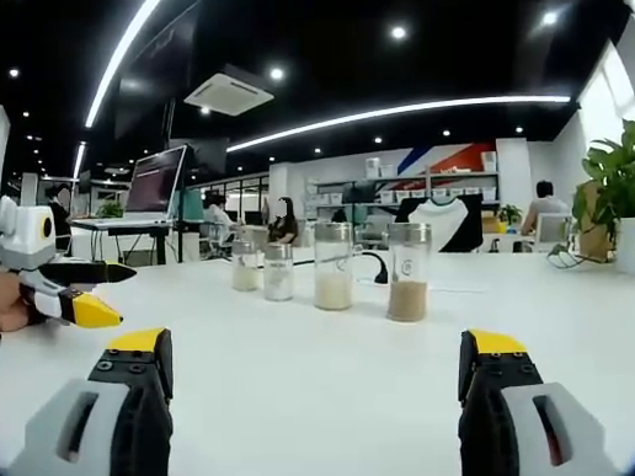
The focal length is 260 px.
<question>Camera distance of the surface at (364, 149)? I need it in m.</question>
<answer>Around 5.625m.</answer>
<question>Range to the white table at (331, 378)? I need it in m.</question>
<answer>It's 0.183m away.</answer>
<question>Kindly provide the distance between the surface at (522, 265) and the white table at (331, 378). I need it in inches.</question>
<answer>~27.0in</answer>
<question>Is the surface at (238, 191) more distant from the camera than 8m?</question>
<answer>No</answer>
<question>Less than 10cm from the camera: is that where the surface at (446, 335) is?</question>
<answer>No</answer>
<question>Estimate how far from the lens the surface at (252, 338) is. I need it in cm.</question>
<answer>The depth is 25.2cm.</answer>
